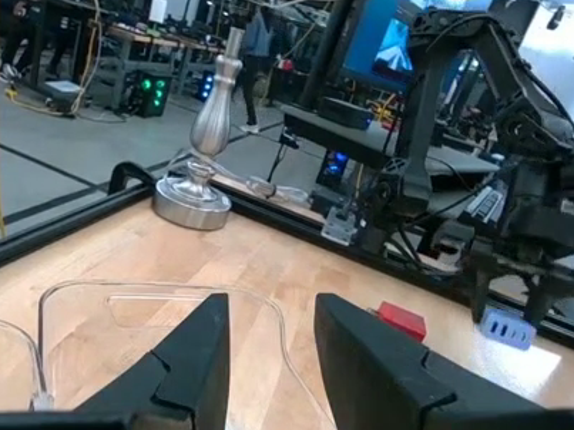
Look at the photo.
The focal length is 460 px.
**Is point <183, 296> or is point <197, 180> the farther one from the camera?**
point <197, 180>

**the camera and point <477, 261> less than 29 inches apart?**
yes

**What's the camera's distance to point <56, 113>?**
~152.1 inches

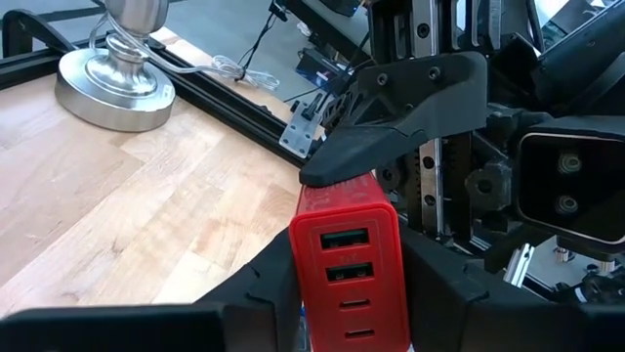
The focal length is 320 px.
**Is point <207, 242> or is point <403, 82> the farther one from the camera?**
point <207, 242>

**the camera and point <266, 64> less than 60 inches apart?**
no

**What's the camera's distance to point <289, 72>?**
~110.4 inches

